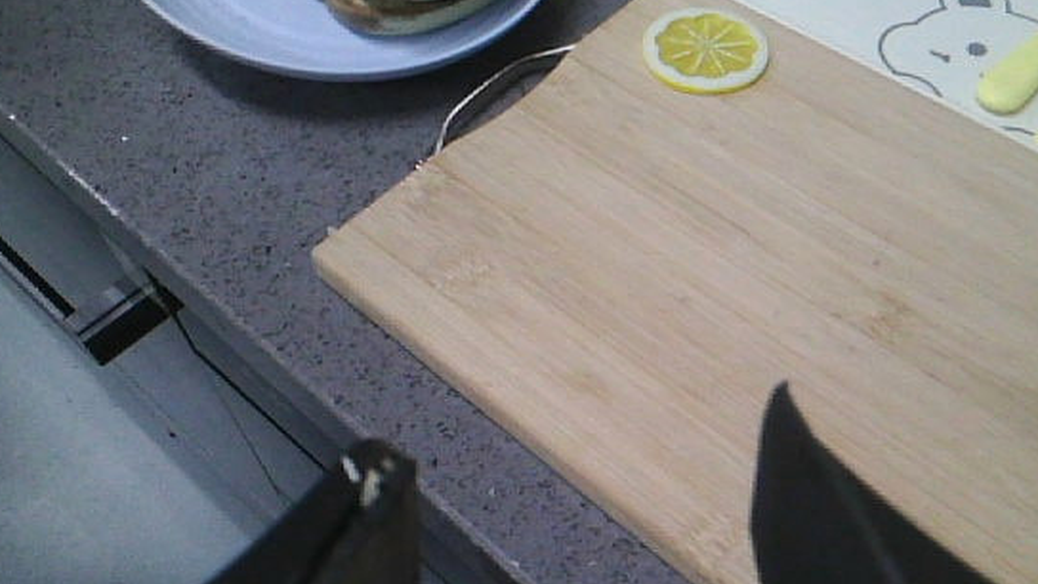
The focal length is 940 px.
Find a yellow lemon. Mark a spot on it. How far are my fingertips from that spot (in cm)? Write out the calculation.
Where the fingertips would meet: at (585, 501), depth ~ 11.7 cm
Yellow lemon: at (701, 50), depth ~ 43.5 cm
Ahead = object depth - fingertip depth = 43.5 - 11.7 = 31.8 cm
Right of the fingertips ~ 6.2 cm
Down from the fingertips ~ -12.1 cm
Straight-line distance = sqrt(ahead**2 + right**2 + down**2) = sqrt(31.8**2 + 6.2**2 + (-12.1)**2) = 34.6 cm
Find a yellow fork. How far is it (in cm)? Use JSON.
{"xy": [1014, 79], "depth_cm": 43.8}
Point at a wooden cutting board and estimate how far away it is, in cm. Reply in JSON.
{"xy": [636, 254], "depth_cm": 36.7}
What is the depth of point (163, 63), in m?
0.455
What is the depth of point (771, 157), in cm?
39.9
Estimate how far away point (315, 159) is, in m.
0.419
